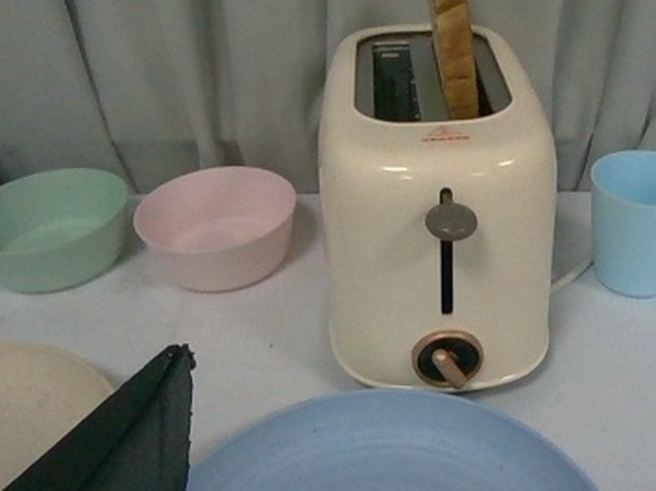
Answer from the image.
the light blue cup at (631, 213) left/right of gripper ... right
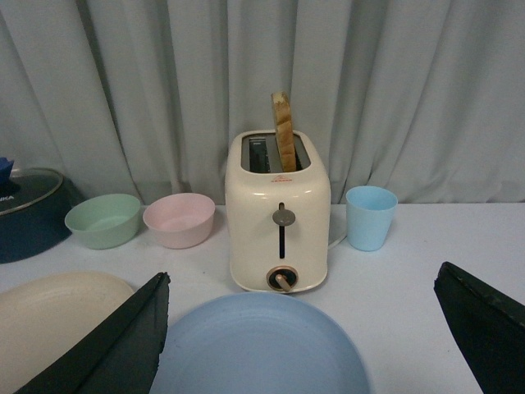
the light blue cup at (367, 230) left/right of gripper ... right
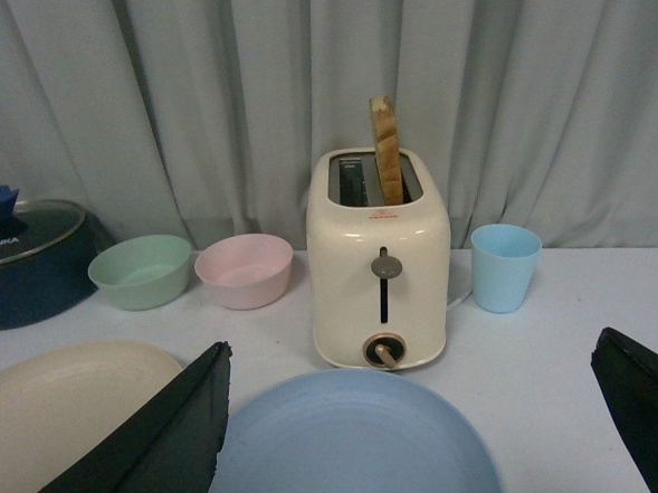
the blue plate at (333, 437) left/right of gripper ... left
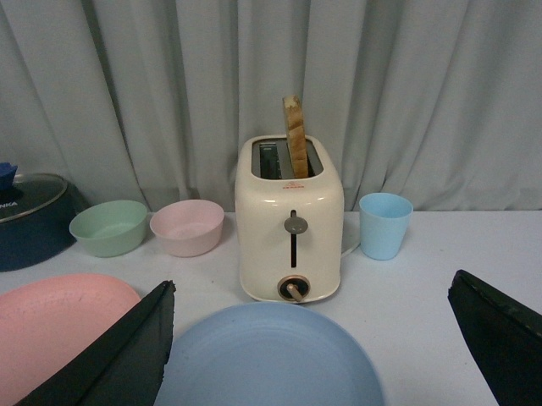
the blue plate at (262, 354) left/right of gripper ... left
